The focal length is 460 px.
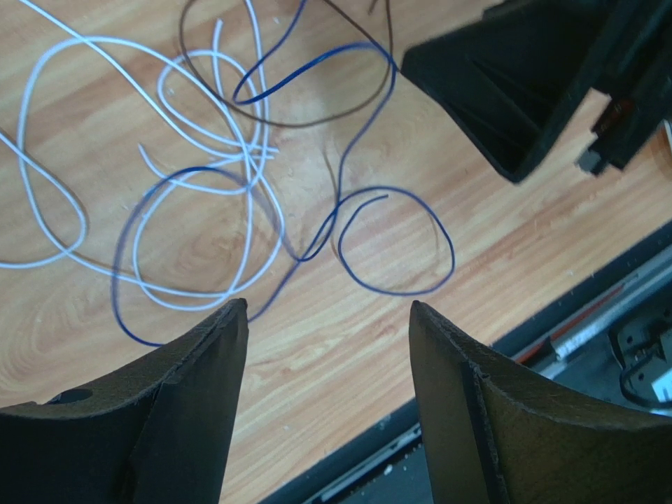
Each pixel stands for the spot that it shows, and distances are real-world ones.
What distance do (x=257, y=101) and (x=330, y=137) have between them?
1.82 inches

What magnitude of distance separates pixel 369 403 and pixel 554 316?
0.162m

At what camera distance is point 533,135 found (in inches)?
6.86

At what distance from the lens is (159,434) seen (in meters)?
0.071

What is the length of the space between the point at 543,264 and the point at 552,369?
8.9 centimetres

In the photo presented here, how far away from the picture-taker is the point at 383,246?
29.5cm

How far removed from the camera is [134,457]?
2.45 inches

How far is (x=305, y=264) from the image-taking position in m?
0.281

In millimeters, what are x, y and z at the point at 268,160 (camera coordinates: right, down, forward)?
(-39, -52, 261)

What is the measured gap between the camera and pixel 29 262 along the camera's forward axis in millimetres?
235

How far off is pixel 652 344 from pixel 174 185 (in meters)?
0.390

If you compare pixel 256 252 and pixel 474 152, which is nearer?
pixel 256 252

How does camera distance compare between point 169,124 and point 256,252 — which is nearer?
point 169,124

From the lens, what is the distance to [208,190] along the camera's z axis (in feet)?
0.834

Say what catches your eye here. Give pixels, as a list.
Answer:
- cables (246,157)

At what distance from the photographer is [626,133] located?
160 mm

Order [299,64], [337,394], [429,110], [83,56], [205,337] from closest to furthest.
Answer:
[205,337] < [83,56] < [299,64] < [429,110] < [337,394]

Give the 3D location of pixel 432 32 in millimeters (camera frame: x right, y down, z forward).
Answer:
(58, -132, 274)
